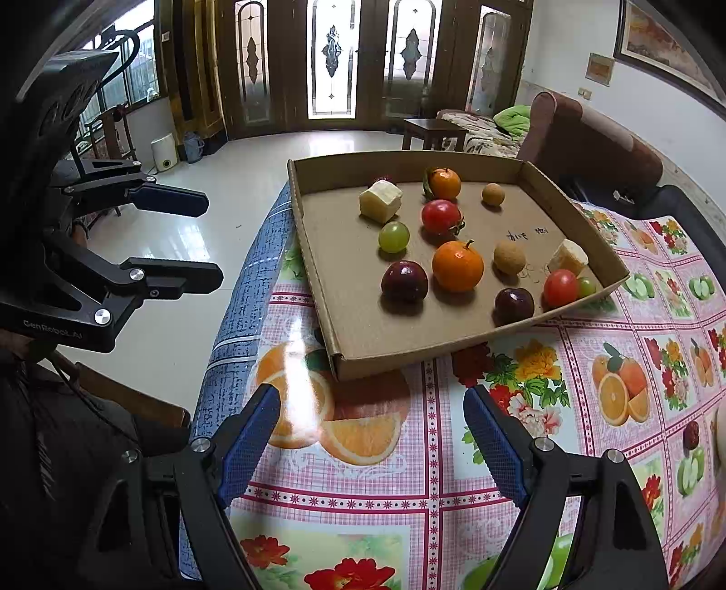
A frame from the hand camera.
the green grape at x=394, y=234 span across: 2.3 centimetres
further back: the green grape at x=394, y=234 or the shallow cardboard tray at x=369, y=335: The green grape
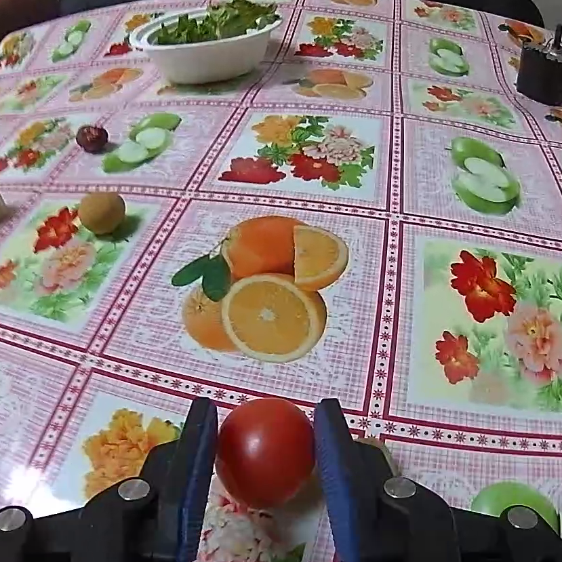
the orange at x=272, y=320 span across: 4.6 centimetres
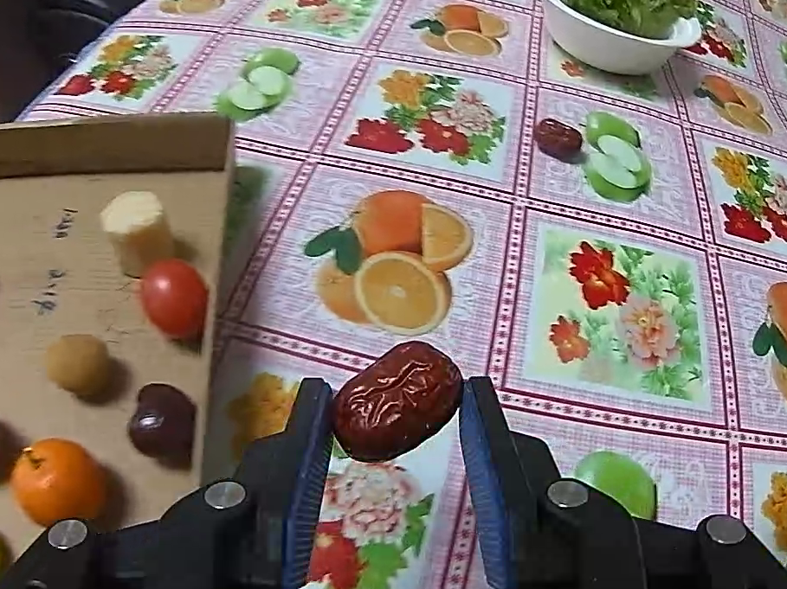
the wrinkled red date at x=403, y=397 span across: 2.0 centimetres
